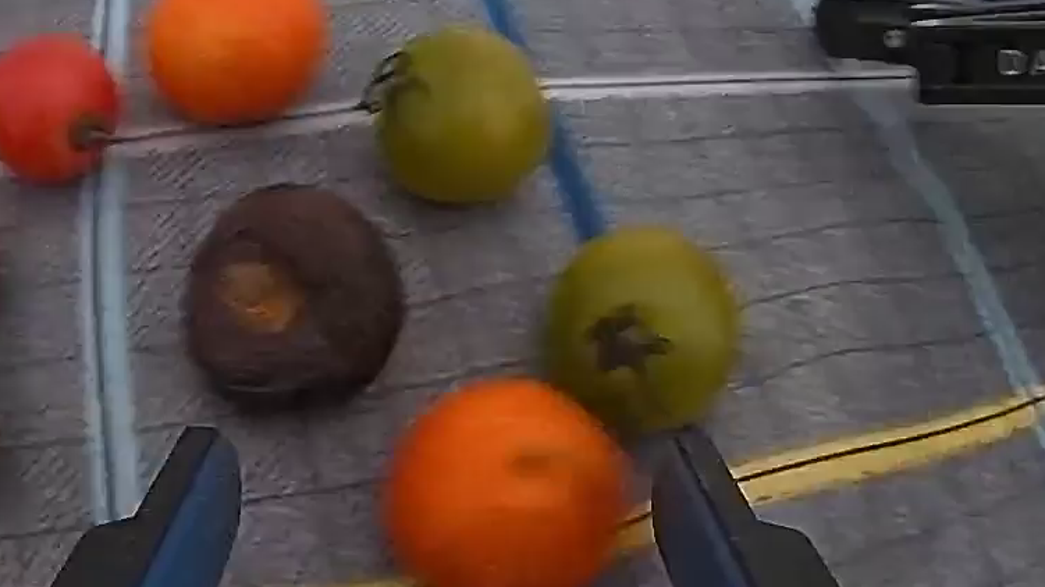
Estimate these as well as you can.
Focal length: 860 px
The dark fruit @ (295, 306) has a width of 4 centimetres.
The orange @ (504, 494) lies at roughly 12 centimetres from the camera.
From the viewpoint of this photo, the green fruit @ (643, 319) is 14 centimetres away.
